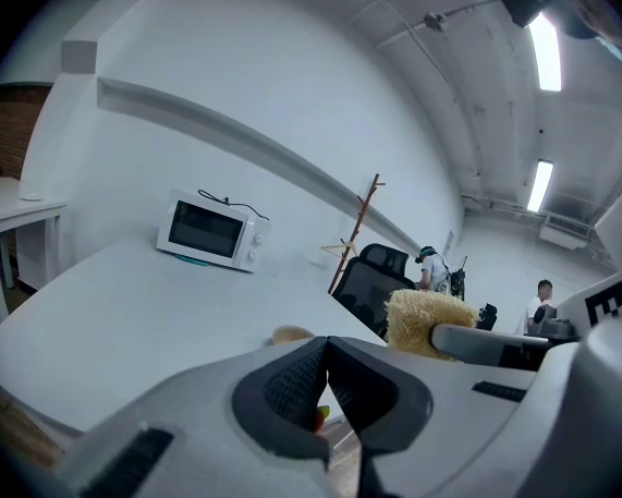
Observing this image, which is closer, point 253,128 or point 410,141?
point 253,128

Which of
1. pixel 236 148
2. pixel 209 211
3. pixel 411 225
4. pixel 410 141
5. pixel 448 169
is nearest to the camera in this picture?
pixel 209 211

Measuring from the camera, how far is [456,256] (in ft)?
10.549

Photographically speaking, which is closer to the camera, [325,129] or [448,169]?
[325,129]

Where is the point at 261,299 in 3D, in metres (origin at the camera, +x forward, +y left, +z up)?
(0.561, 0.176, -0.177)

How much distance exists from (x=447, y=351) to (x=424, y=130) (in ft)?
8.670

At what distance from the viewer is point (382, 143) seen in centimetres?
136.0

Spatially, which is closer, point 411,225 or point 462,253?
point 411,225

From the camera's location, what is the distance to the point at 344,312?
708mm

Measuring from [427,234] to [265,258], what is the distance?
7.864 feet

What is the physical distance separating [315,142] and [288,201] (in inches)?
18.75

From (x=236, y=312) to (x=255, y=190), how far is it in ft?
3.005

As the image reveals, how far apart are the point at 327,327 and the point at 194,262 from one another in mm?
579

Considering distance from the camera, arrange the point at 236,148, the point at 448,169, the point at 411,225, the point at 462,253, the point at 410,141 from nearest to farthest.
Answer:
the point at 236,148 → the point at 410,141 → the point at 411,225 → the point at 448,169 → the point at 462,253

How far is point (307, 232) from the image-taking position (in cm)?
139.0

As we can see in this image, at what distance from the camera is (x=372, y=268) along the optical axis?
1.062m

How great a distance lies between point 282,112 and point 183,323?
122.0 cm

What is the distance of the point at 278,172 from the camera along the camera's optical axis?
45.26 inches

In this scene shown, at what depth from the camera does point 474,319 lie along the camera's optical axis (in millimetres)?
92

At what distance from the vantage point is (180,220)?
1.804 ft

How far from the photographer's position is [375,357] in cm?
6.9

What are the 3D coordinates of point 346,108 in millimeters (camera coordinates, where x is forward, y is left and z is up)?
(1101, -269, 1156)

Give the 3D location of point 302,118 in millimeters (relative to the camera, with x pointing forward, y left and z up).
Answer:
(980, 74, 904)
